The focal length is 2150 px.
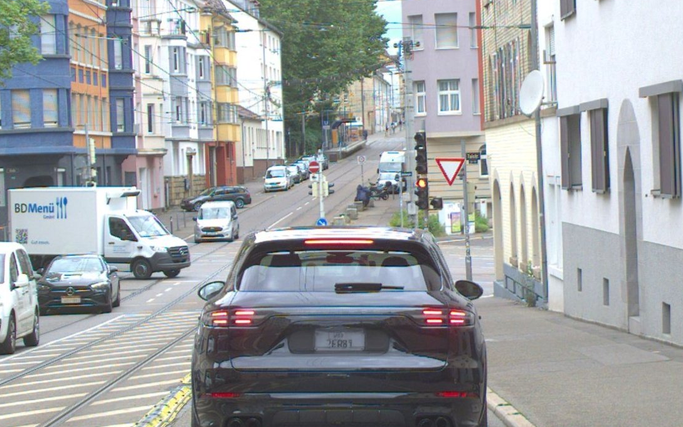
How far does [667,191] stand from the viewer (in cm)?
2779

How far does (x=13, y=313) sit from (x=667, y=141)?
11.2 metres

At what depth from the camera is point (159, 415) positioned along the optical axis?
2032cm

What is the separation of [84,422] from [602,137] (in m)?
16.3

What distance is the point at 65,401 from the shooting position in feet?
74.4

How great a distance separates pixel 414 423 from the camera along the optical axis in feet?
44.0

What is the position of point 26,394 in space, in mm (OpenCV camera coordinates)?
(-3535, 2014, 24136)

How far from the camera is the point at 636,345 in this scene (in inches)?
1121

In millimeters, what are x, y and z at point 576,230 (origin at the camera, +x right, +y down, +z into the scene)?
(4410, 311, 40265)

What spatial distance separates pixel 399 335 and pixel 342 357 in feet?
1.25

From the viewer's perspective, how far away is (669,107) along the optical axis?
27.5 m

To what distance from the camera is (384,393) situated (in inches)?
525

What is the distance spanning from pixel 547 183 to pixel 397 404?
33153 mm

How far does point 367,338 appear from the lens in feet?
43.7

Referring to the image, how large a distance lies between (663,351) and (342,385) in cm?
1364

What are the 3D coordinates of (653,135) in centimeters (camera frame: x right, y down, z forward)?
(418, -103, 2874)

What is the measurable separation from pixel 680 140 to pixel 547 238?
20096 millimetres

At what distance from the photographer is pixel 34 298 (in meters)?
34.0
